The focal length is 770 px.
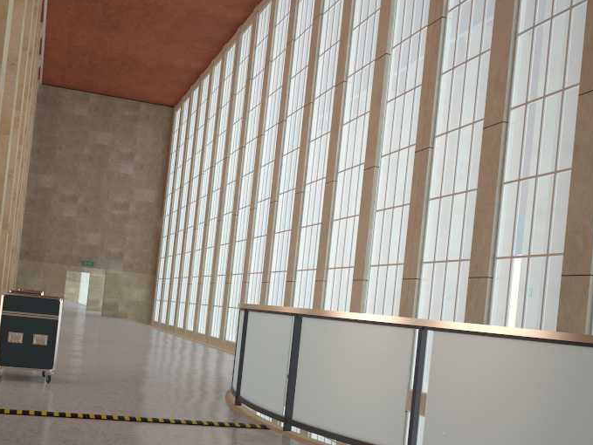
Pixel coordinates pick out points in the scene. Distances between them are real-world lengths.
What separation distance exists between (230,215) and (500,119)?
2487cm

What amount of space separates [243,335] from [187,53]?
128 feet

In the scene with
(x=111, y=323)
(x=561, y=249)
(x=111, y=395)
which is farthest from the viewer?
(x=111, y=323)

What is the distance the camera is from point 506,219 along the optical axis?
1729 cm

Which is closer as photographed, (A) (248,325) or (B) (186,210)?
(A) (248,325)

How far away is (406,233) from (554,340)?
45.0 feet

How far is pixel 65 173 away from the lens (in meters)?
60.0

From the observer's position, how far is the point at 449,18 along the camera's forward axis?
2124 centimetres

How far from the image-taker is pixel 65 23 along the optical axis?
46.2 metres

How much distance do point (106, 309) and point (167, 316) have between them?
8039 millimetres

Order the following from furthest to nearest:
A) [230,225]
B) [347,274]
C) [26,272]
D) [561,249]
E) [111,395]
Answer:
[26,272], [230,225], [347,274], [561,249], [111,395]

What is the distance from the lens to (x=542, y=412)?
7.98 metres

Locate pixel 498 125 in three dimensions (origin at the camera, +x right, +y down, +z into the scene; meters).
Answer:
(4.54, -2.17, 17.93)

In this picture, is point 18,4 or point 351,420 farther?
point 18,4

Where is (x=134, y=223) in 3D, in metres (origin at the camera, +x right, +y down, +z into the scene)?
(-12.97, 0.11, 61.40)

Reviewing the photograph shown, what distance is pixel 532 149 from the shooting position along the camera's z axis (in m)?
16.8

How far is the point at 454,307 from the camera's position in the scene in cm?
1875

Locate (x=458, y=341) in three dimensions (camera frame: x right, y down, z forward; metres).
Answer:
(1.81, 1.33, 8.63)

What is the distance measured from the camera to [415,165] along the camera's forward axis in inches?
847

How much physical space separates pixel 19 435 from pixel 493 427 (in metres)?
5.20

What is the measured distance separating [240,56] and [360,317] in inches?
1408

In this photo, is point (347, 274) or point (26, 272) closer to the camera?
point (347, 274)

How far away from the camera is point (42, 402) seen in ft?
36.1
